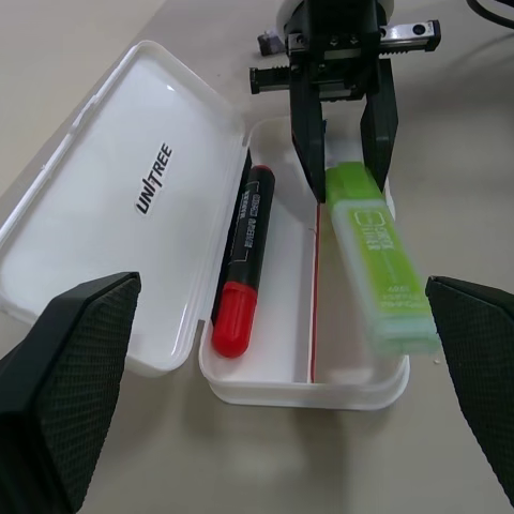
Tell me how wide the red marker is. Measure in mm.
16 mm
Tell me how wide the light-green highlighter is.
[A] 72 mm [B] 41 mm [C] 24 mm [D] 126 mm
C
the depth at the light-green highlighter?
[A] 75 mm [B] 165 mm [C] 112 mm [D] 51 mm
B
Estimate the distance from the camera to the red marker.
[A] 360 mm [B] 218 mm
B
